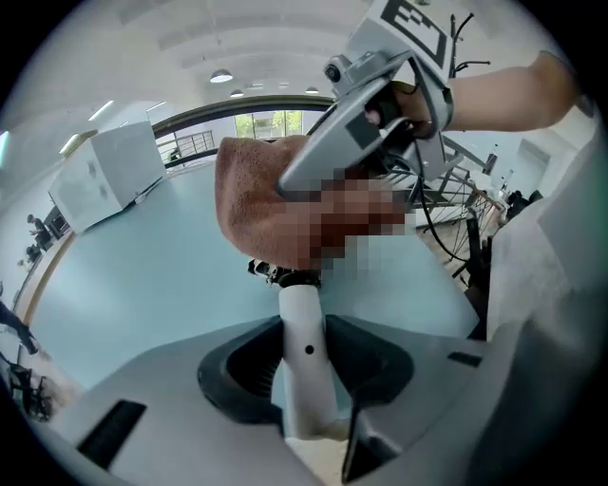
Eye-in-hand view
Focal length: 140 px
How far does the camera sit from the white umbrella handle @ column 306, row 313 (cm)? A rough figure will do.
About 8 cm.
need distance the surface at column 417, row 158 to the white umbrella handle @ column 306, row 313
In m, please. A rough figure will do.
About 0.17 m.
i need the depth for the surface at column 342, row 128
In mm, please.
About 86 mm.
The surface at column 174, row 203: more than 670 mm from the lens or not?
No.
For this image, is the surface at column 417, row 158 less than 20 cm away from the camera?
Yes.
